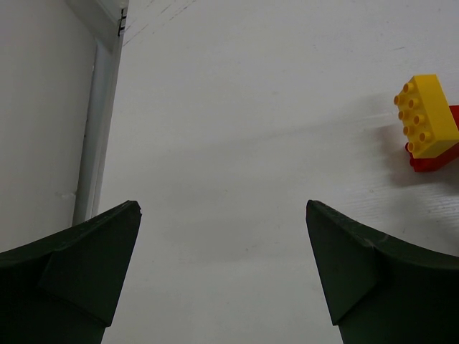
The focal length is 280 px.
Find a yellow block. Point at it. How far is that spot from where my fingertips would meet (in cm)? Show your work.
Where the fingertips would meet: pixel (220, 206), depth ≈ 14.9 cm
Yellow block: pixel (431, 130), depth ≈ 21.4 cm
Forward = object depth - fingertip depth = 21.4 - 14.9 = 6.5 cm
Right of the fingertips ≈ 16.0 cm
Down from the fingertips ≈ -5.1 cm
Distance = √(forward² + right² + down²) = √(6.5² + 16.0² + (-5.1)²) = 18.0 cm
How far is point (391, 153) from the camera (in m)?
0.282
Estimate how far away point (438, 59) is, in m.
0.303
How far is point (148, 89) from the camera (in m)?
0.421
